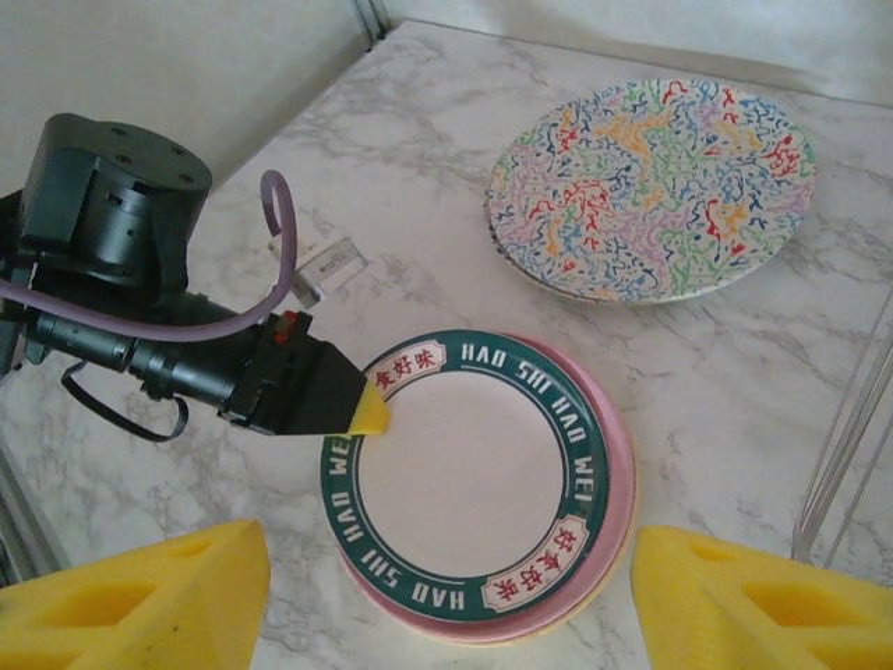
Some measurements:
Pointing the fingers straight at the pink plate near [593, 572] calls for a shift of 8.1 cm to the right and 17.8 cm down.
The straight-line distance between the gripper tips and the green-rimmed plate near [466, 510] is 26.5 cm.
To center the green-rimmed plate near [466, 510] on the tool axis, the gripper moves 1.0 cm to the right and 17.1 cm down.
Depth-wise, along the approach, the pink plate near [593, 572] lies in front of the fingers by 15.8 cm.
